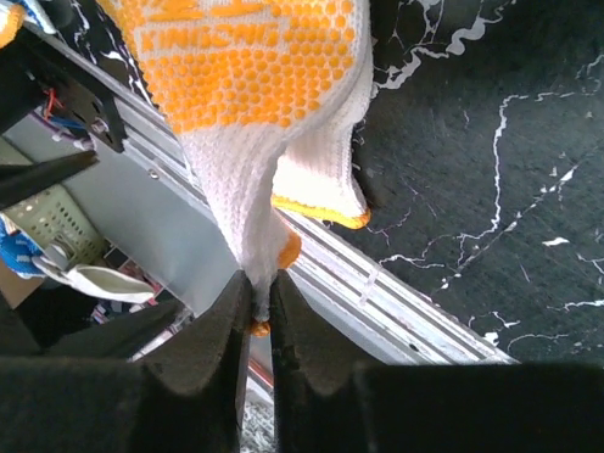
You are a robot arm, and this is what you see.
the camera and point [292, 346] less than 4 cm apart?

No

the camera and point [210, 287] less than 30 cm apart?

No

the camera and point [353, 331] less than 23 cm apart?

No

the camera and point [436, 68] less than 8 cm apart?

No

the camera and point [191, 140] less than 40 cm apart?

Yes

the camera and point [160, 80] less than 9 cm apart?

No

